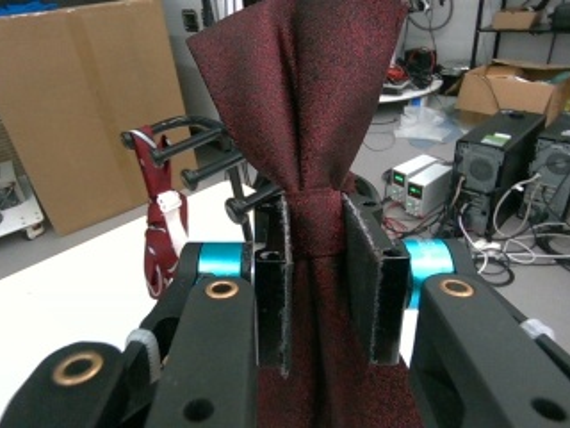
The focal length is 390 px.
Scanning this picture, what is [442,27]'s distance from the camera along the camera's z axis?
2.930 m

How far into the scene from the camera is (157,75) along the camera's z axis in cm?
173.8

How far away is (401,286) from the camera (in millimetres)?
78

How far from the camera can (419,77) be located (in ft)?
9.132

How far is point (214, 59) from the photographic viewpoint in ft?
0.320

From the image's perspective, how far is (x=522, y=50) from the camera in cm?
262.3

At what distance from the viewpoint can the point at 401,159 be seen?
2117 millimetres

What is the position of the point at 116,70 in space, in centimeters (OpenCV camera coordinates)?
(-70.9, -60.4, 159.9)

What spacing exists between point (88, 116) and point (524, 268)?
1742mm

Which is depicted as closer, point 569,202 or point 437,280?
point 437,280

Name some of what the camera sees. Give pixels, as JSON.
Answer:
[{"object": "dark red bow tie", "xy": [301, 107]}]

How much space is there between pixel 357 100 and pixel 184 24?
2.245m

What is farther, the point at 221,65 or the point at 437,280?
the point at 221,65

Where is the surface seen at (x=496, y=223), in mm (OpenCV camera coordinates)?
(766, 35, 1421)

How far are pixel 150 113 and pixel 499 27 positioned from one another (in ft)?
7.372

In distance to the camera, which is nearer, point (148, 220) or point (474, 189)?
point (148, 220)

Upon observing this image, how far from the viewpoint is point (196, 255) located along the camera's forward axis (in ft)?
0.280

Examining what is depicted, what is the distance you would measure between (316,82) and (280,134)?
1.5 cm
